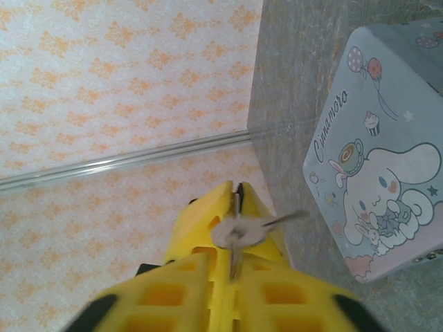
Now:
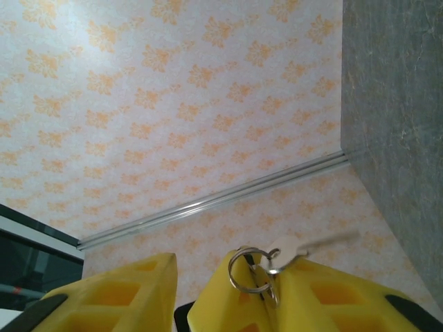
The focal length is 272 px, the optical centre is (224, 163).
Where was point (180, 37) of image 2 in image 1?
out of view
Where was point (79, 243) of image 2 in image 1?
out of view
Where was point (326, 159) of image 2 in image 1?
[233, 135]
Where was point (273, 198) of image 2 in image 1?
[181, 164]
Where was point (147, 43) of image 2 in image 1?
out of view
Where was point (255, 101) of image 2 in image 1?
[174, 71]
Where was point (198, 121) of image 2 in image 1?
[113, 80]
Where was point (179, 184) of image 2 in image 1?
[86, 140]
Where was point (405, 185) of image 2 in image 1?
[285, 168]
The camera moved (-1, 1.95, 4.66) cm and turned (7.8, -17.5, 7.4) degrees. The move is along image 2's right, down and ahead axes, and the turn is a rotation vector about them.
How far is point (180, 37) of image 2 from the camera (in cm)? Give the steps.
Same point in image 1: out of view, so can't triangulate
Depth by eye ≈ 48.4 cm
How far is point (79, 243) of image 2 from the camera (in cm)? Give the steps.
Same point in image 1: out of view, so can't triangulate
Depth by eye ≈ 96.6 cm
